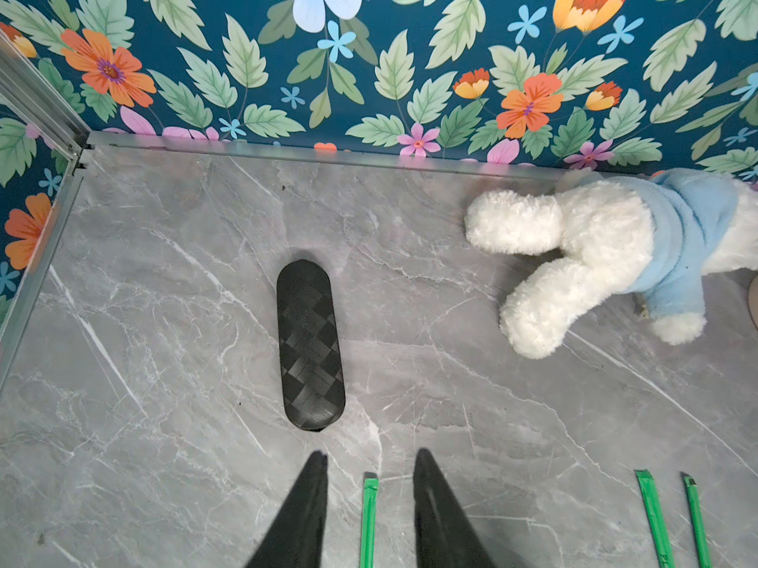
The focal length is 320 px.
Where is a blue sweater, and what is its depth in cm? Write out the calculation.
Pixel: (689, 198)
Opposite edges: (678, 168), (683, 312)
Span in pixels = sqrt((683 - 678)**2 + (312 - 168)**2) = 144 px
Physical span ~ 13.7 cm
Depth = focal length * physical span / span in pixels = 320 * 13.7 / 144 = 30.4 cm
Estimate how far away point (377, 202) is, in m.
0.418
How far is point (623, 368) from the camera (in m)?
0.367
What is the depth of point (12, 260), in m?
0.374
